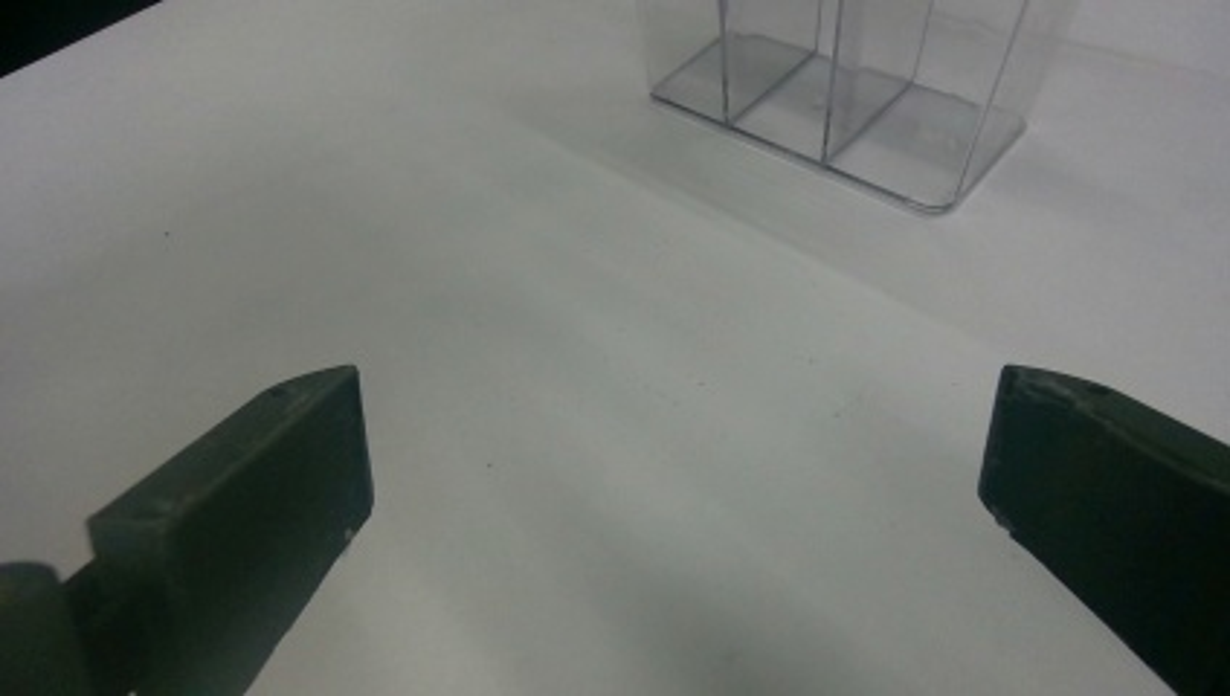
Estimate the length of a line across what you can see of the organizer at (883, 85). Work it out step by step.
Real size ≈ 12.3 cm
Edges: (674, 105), (1031, 105)
Apparent size = 1031 - 674 = 357 px
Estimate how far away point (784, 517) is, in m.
0.15
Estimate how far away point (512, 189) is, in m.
0.24
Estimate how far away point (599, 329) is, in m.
0.19
